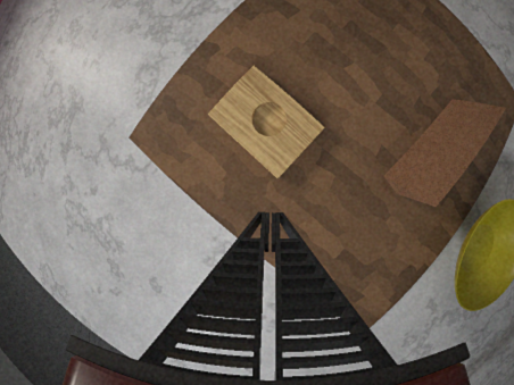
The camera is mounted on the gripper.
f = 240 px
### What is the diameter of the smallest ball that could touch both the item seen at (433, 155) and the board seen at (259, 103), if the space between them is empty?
7.6cm.

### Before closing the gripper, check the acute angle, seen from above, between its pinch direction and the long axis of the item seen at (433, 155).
44 deg.

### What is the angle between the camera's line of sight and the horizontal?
80 deg.

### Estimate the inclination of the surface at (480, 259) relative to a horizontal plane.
2 deg.

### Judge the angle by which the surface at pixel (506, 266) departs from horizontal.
48 deg.

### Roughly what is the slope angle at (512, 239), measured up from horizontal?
45 deg.

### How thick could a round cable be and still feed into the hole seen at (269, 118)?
3.1cm.

